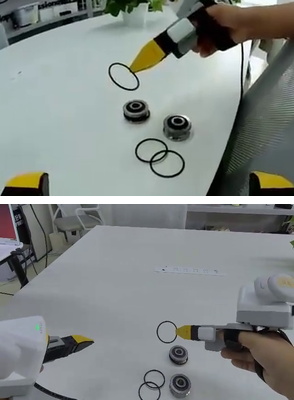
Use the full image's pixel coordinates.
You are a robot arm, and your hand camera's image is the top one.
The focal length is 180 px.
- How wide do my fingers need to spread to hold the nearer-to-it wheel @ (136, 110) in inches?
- I'd say 1.6 inches.
